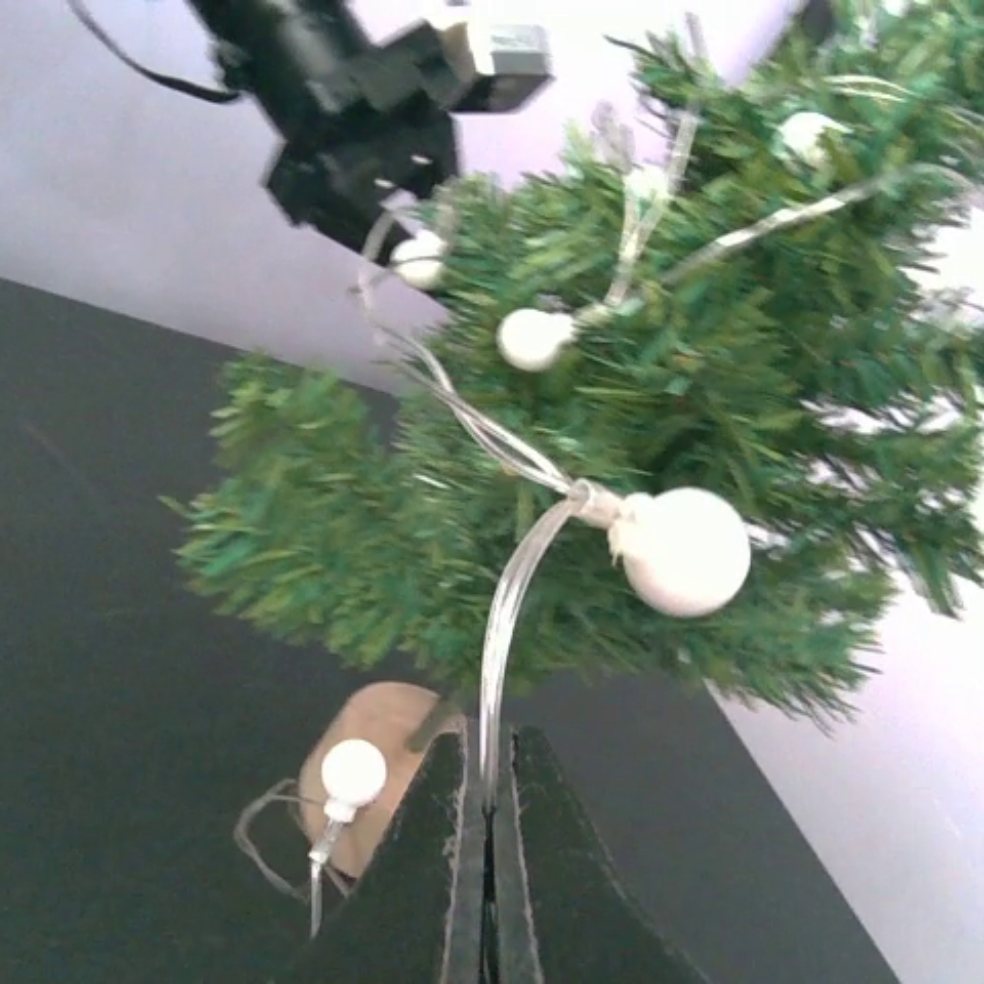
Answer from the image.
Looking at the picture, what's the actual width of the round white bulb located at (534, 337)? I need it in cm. Maybe 1.9 centimeters.
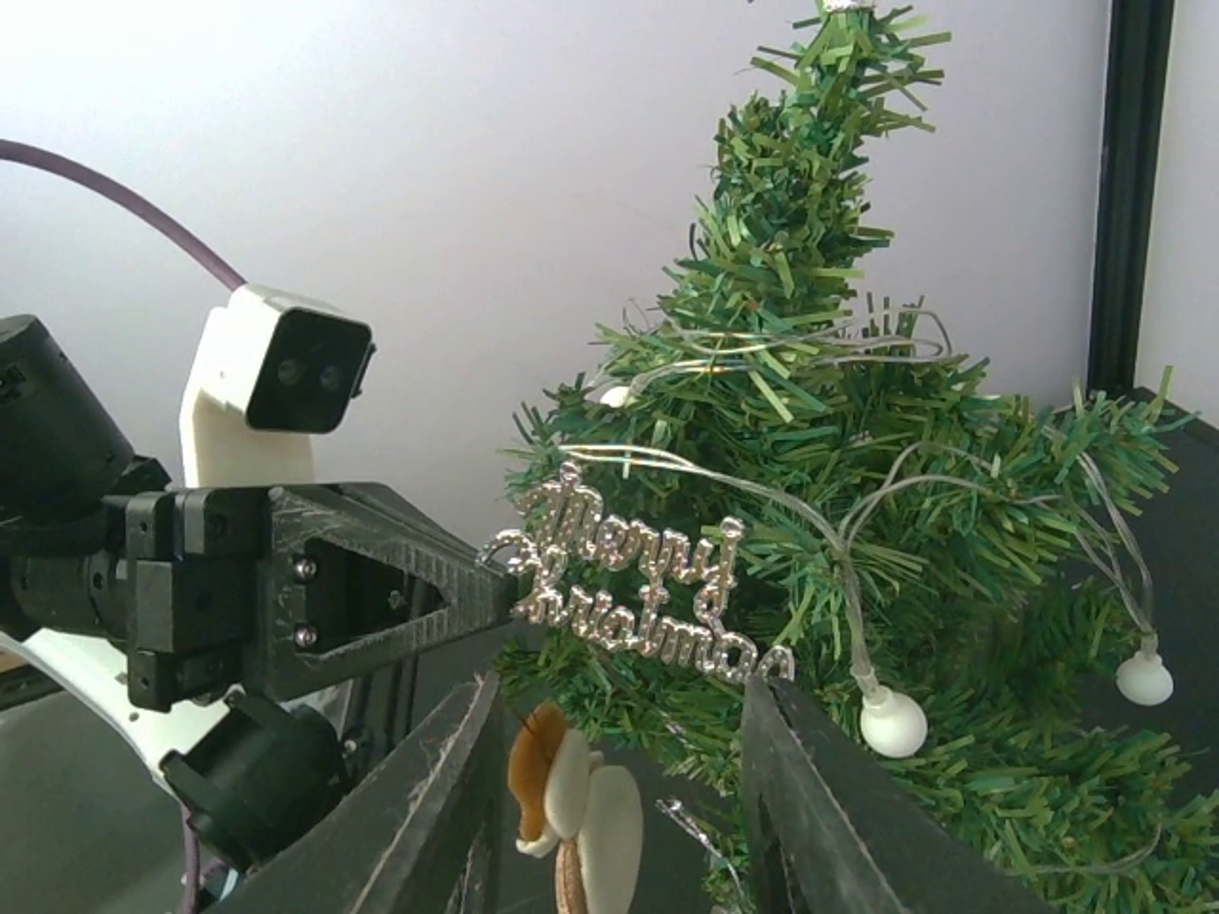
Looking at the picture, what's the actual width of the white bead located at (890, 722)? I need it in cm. Maybe 1.5 centimeters.
